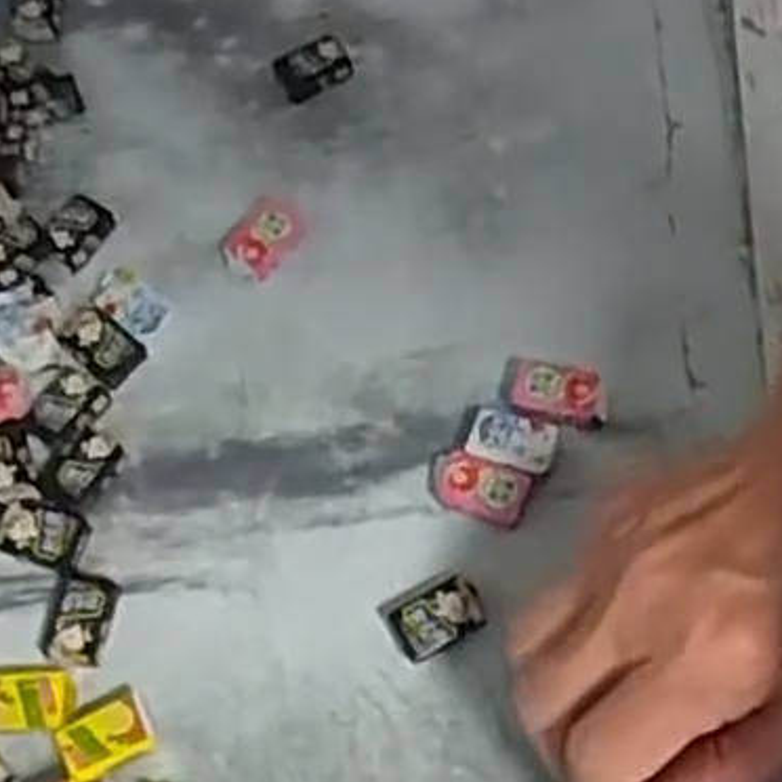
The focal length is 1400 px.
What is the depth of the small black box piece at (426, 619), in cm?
41.6
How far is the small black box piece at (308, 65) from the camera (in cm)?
51.4
